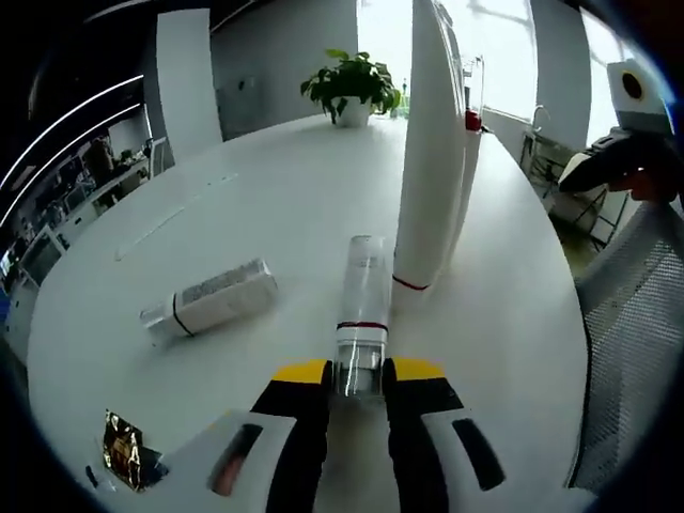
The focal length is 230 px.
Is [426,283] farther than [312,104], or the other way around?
[312,104]

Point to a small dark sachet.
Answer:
(125, 449)

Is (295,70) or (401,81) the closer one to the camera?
(401,81)

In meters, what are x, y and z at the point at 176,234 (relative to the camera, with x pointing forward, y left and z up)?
(0.258, 0.245, 0.031)

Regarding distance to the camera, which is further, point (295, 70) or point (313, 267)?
point (295, 70)

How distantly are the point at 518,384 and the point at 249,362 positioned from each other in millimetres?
181

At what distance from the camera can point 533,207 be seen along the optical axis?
10.83 inches

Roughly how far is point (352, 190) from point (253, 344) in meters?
0.239

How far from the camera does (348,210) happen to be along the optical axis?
267 mm

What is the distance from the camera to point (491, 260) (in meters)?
0.190

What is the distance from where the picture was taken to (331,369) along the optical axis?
0.339 ft

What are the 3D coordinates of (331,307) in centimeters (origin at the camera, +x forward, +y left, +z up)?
(16.2, 1.1, -3.7)

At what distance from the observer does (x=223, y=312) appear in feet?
0.481

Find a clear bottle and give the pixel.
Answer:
(361,289)

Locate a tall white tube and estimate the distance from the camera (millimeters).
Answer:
(428, 160), 82 millimeters

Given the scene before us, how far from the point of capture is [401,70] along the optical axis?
165.3 centimetres

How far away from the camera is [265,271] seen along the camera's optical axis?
0.154m

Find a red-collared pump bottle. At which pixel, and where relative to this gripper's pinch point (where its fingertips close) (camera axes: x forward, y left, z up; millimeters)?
(470, 121), offset (-25, -74, 128)

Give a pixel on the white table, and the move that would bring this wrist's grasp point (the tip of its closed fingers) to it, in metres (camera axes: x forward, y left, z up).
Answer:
(267, 193), offset (0.198, 0.118, 0.146)

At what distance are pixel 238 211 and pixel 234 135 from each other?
344.2cm

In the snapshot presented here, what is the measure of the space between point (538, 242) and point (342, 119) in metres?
0.791

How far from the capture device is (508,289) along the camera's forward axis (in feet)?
0.526

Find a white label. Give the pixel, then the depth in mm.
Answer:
[214, 299], 139 mm
